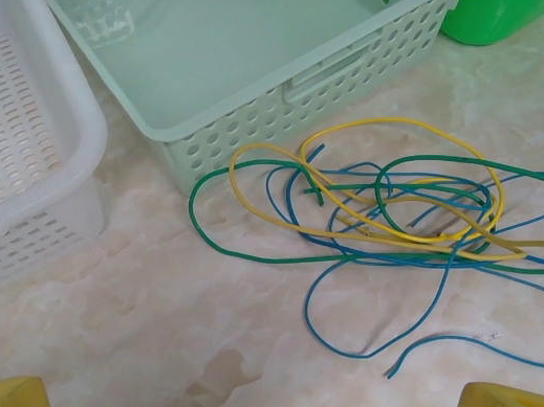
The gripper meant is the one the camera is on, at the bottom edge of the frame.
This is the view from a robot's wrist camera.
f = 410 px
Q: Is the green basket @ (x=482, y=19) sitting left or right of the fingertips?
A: right
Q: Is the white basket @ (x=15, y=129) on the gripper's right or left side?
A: left
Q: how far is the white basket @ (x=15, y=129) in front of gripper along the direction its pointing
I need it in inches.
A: 11.0
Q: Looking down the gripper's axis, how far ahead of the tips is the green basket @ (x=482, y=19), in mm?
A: 291
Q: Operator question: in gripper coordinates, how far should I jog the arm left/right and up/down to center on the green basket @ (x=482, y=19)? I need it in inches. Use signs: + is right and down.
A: [6.9, -3.7]
